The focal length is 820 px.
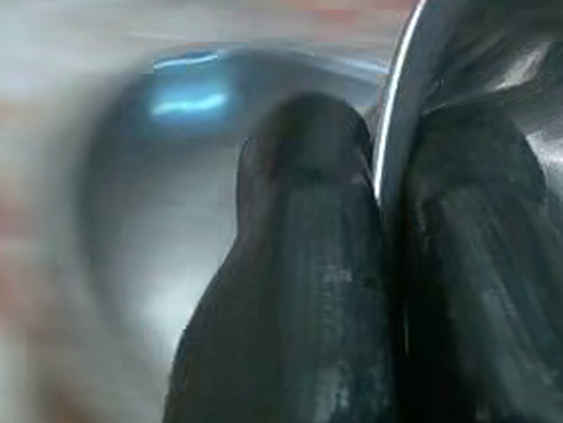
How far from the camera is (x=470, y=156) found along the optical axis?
0.08m

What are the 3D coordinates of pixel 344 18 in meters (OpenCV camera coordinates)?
(0.034, -0.106, 0.434)

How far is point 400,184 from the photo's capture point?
85mm

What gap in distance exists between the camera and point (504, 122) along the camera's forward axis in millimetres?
93

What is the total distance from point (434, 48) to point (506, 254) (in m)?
0.04

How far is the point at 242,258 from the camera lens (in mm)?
71

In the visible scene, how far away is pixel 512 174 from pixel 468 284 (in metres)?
0.02

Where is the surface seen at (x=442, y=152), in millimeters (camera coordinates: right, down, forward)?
(17, -6, 86)

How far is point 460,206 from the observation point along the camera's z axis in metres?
0.07

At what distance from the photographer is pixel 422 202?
0.258 feet

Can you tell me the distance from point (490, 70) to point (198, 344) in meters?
0.09

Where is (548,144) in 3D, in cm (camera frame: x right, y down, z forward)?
(5.2, -1.3, 15.7)

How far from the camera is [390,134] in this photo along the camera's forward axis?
8.8 centimetres

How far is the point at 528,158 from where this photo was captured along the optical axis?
3.45 inches

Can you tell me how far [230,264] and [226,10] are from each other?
1.142 feet

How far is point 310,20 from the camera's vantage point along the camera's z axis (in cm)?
42.0

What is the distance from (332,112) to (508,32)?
2.27 inches
